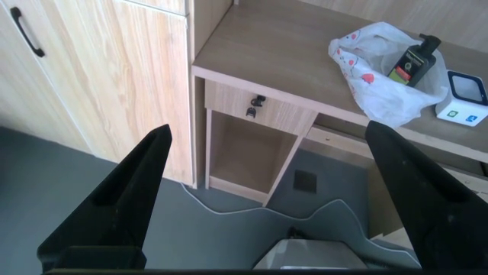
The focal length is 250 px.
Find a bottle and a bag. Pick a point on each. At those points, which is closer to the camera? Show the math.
Bottle: at (415, 62), depth ≈ 58.6 cm
Bag: at (367, 53), depth ≈ 69.7 cm
Depths: 58.6 < 69.7
Closer to the camera: bottle
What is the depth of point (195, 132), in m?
0.781
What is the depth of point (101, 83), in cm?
69.6
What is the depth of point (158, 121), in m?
0.762
